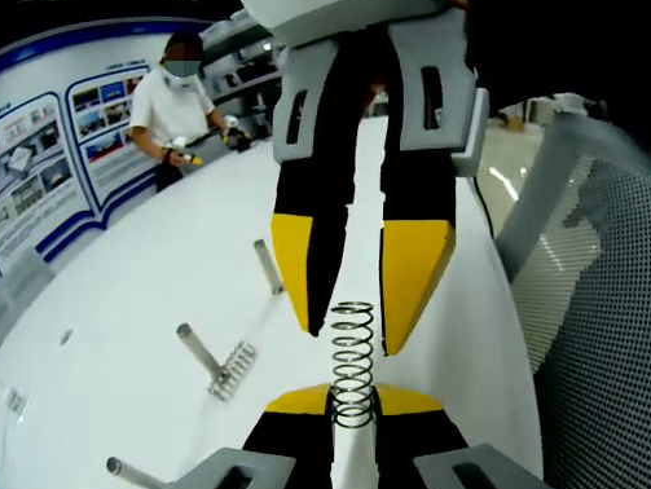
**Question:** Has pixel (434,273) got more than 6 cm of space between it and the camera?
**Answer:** yes

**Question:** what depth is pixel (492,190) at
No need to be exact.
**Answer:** approx. 1.99 m

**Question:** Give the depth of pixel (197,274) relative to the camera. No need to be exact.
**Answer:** approx. 0.35 m

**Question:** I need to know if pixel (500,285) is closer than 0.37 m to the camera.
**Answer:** yes

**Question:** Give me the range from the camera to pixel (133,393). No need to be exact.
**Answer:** approx. 0.19 m

